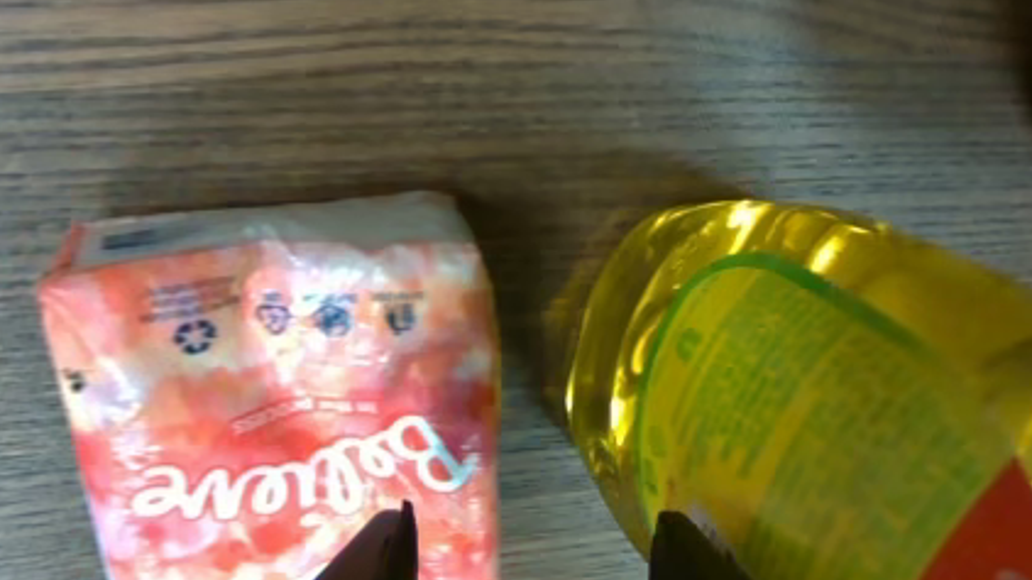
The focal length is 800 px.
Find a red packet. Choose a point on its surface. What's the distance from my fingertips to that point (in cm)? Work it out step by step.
Where the fingertips would meet: pixel (530, 549), depth ≈ 9.5 cm
Red packet: pixel (272, 334), depth ≈ 9.7 cm
Forward = object depth − fingertip depth = 9.7 − 9.5 = 0.2 cm
Right of the fingertips ≈ -3.2 cm
Down from the fingertips ≈ -2.6 cm
Straight-line distance = √(forward² + right² + down²) = √(0.2² + (-3.2)² + (-2.6)²) = 4.1 cm
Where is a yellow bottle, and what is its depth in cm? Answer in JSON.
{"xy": [820, 382], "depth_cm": 8.5}
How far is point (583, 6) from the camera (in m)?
0.12
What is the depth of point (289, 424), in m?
0.10
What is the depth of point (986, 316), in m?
0.08
